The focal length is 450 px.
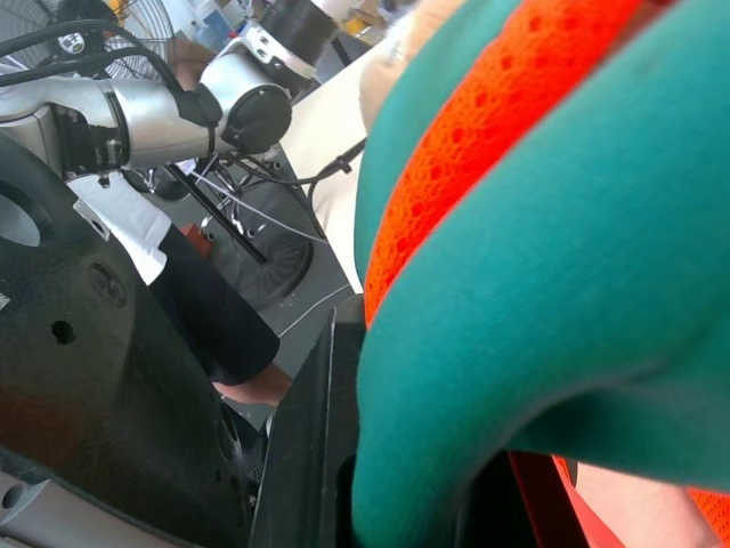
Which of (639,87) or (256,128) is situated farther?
(256,128)

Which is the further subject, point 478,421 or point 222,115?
point 222,115

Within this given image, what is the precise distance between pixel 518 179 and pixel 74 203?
0.268 metres

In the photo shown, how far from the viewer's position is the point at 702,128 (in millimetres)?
42

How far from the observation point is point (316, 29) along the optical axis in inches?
13.70

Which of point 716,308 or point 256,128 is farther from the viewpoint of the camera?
point 256,128

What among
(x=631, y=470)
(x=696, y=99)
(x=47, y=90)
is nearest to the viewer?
(x=696, y=99)

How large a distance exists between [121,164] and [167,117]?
48 mm

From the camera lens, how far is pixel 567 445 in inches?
2.47

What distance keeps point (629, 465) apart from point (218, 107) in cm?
35.7

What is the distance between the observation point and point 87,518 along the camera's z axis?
0.157m

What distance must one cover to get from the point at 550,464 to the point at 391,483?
0.076 feet

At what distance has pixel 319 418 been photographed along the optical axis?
2.52 inches

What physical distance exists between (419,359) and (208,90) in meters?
0.355

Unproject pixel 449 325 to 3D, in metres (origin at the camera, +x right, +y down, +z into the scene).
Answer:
(0.010, 0.006, 0.049)

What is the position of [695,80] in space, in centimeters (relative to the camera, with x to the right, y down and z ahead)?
(3.2, -1.8, 4.2)

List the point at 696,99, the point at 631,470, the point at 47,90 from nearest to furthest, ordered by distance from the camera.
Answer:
the point at 696,99, the point at 631,470, the point at 47,90

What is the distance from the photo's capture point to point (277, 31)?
0.344 m

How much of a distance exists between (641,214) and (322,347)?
0.162 ft

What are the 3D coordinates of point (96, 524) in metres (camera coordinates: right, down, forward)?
(-0.095, 0.091, 0.160)

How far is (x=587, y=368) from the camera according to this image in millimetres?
50

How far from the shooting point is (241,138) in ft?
1.200

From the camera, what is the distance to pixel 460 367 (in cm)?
4.9
